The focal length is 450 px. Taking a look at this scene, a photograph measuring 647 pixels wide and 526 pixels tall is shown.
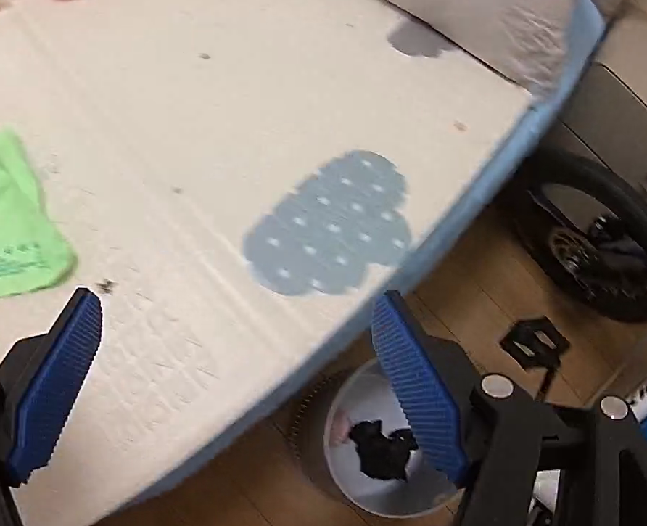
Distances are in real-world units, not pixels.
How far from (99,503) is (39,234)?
21.9cm

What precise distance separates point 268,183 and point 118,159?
13.4 cm

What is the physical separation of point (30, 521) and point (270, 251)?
281mm

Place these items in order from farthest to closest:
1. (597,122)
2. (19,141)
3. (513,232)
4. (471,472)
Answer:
(513,232) → (597,122) → (19,141) → (471,472)

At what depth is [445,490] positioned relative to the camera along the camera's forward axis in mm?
534

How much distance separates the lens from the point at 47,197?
324mm

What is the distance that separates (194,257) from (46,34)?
1.119 ft

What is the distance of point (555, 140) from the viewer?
2.451 ft

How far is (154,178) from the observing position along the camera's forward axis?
0.35m

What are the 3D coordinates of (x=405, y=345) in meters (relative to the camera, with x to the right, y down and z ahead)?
(0.020, 0.020, 0.105)

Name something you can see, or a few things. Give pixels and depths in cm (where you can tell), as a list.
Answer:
- grey nightstand (643, 93)
- black rag (378, 448): 71.9 cm
- grey trash bin (376, 492): 70.3 cm

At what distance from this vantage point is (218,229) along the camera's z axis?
0.34 meters

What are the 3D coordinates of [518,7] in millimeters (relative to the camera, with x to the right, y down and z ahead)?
(223, -253, 387)

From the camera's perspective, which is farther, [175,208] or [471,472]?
[175,208]

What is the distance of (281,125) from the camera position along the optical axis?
15.39 inches

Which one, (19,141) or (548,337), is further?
(548,337)

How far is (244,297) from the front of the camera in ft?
1.06

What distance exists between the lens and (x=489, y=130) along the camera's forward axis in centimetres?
43.0
